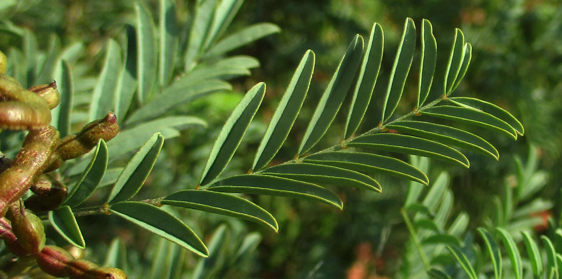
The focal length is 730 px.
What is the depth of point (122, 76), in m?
0.143
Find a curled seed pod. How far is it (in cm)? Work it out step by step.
Pixel: (84, 140)
Edges: (45, 170), (116, 119)
Span in the image = √((116 − 45)² + (170 − 119)²) = 87 px
Actual span ≈ 1.3 cm
Distance = focal length × actual span / span in the image = 730 × 1.3 / 87 = 10.9 cm
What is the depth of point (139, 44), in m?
0.142
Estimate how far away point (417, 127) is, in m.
0.118
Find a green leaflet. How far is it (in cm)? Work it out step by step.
Pixel: (276, 188)
Edges: (208, 186), (337, 195)
Span in the image = √((337 − 208)² + (195 − 186)²) = 129 px
Actual span ≈ 1.9 cm
Distance = focal length × actual span / span in the image = 730 × 1.9 / 129 = 10.8 cm
